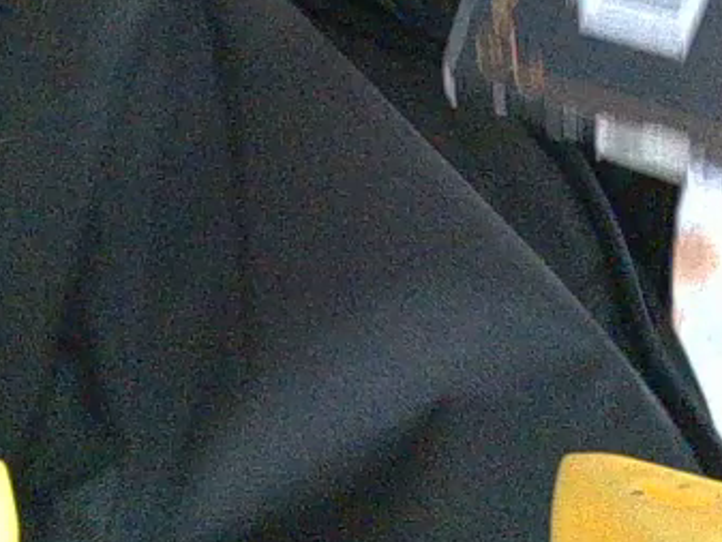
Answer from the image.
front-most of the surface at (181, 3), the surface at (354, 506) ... the surface at (354, 506)
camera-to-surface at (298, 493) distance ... 21 centimeters
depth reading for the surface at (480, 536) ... 21 centimeters
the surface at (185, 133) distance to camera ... 25 centimeters
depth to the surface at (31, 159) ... 23 centimeters
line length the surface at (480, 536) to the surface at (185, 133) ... 14 centimeters
